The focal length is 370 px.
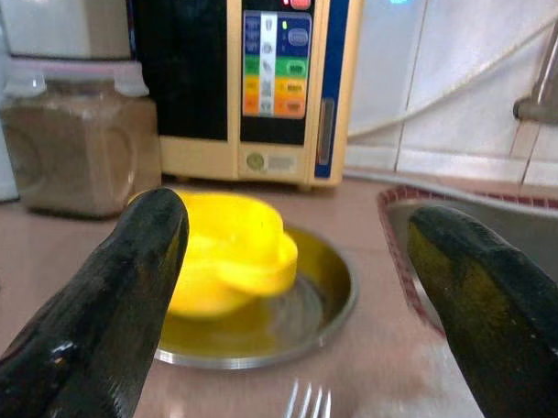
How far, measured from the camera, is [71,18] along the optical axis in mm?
309

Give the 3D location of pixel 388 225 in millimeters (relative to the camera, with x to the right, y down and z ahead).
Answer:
(120, 17, 406)

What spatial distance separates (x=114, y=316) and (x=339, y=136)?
0.375 m

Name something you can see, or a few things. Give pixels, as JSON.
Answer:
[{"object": "yellow bowl", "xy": [243, 252]}]

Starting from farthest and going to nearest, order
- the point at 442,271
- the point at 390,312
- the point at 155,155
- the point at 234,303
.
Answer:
1. the point at 155,155
2. the point at 390,312
3. the point at 234,303
4. the point at 442,271

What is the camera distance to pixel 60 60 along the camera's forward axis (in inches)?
12.46

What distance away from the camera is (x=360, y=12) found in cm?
36.7

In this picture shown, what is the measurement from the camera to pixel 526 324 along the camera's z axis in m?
0.062

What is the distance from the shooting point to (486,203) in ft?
1.603

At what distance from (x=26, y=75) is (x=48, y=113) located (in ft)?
0.115

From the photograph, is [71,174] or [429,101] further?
[429,101]

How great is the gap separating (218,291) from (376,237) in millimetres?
212

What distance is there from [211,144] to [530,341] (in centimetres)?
38.8

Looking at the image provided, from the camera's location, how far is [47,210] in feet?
1.228

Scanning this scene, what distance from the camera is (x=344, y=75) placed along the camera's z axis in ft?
1.262

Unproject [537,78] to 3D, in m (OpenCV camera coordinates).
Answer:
(0.358, -0.181, 0.509)

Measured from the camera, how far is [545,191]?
1.776 feet

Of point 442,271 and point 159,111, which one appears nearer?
point 442,271
